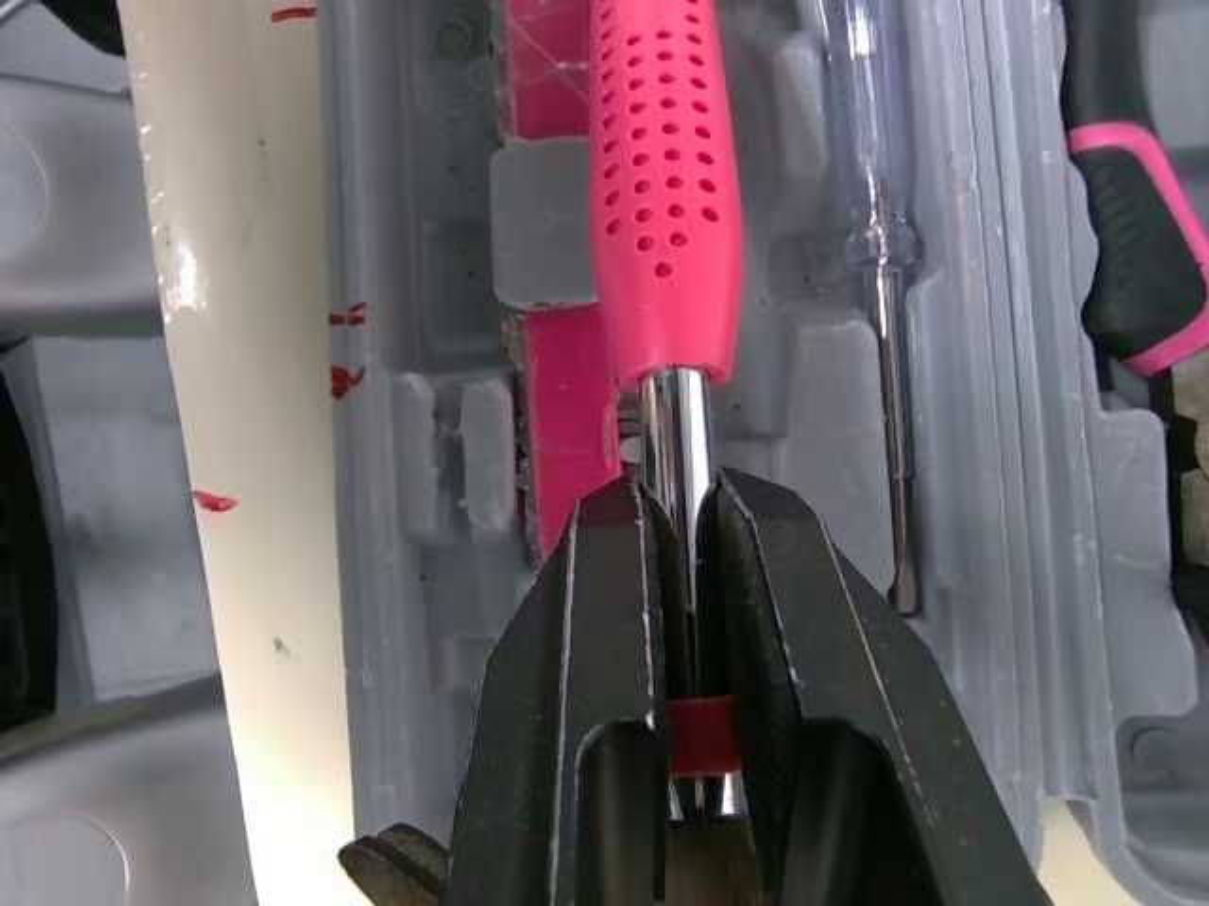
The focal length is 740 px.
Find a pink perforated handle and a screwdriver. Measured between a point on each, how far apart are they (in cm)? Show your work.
Pink perforated handle: at (665, 174), depth ≈ 9.7 cm
Screwdriver: at (866, 36), depth ≈ 12.3 cm
Difference across the image ≈ 4.9 cm
Depth difference = 12.3 - 9.7 = 2.6 cm
Straight-line distance = sqrt(difference across the image^2 + depth difference^2) = sqrt(4.9^2 + 2.6^2) = 5.5 cm
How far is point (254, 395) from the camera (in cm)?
15.2
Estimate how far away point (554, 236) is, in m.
0.125
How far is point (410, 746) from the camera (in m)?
0.132
